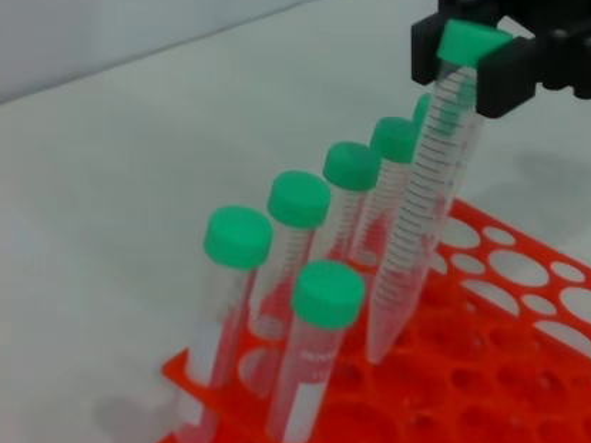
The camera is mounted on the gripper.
What is the direct line distance between the surface at <154, 425> and the tube at <416, 224>?
(A) 0.13 m
(B) 0.07 m
Answer: A
Which is more close to camera, the tube at <416, 224> or the surface at <232, 114>?
(A) the tube at <416, 224>
(B) the surface at <232, 114>
Answer: A
Depth of the surface at <231, 106> from the viewer?
(A) 0.31 m
(B) 0.17 m
(C) 0.58 m
(D) 0.09 m
Answer: C
How far away from the viewer does the surface at <154, 425> sit?
(A) 0.34 m
(B) 0.74 m
(C) 0.07 m
(D) 0.15 m
Answer: A
Tell me the distance from the viewpoint to the surface at <224, 324>.
(A) 0.47 m
(B) 0.28 m
(C) 0.17 m
(D) 0.10 m
Answer: B
